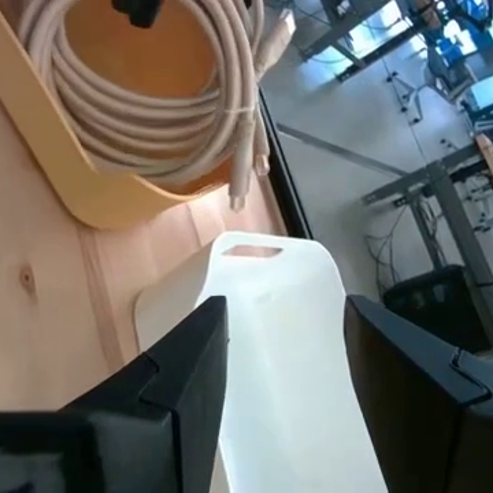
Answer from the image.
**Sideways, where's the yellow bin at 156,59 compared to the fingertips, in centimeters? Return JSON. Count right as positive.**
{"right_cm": -8.3}

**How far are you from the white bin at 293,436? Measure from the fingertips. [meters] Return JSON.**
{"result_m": 0.267}

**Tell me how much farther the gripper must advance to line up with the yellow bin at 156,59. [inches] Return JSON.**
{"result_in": 10.2}

